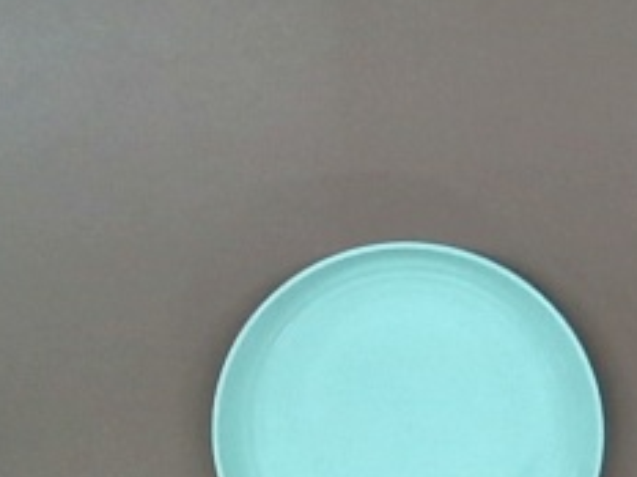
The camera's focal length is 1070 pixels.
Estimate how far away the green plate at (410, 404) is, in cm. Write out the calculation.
Physical size ≈ 19.9 cm
Edge pixels: (212, 433), (602, 433)
Size in the image = 602 − 212 = 390 px
Distance from the camera = focal length × physical size ÷ size in the image = 1070 × 19.9 ÷ 390 = 54.6 cm
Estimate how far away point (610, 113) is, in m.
0.54
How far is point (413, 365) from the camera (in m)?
0.55
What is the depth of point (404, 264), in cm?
54.0
